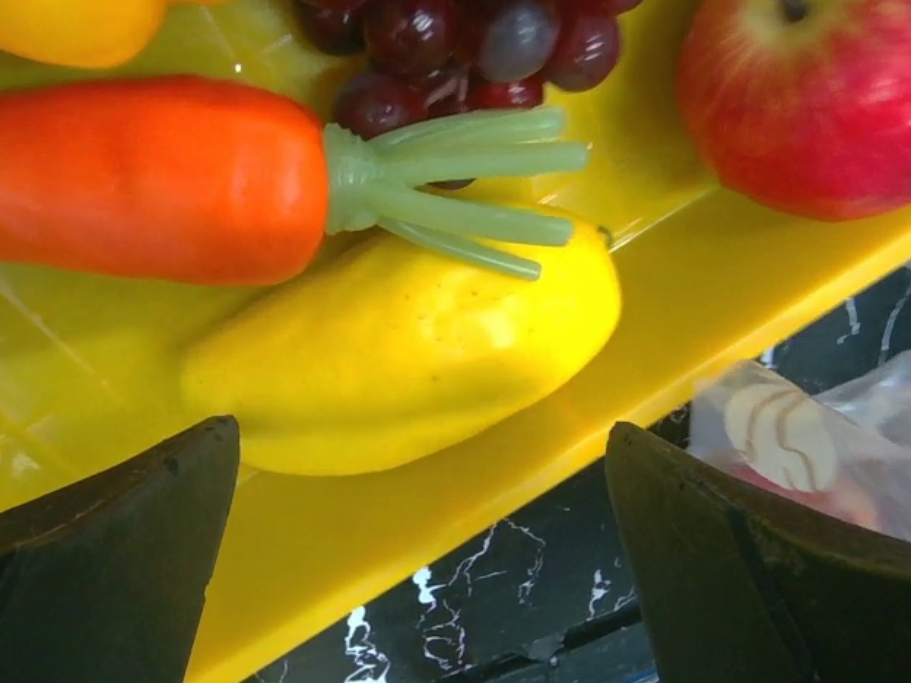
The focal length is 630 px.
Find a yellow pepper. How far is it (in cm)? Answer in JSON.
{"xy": [406, 343], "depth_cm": 14.9}
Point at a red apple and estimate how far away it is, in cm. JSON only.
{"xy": [859, 95], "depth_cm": 13.4}
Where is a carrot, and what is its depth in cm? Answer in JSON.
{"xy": [70, 175], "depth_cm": 11.1}
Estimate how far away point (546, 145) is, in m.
0.130
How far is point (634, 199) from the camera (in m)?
0.208
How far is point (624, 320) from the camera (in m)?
0.193
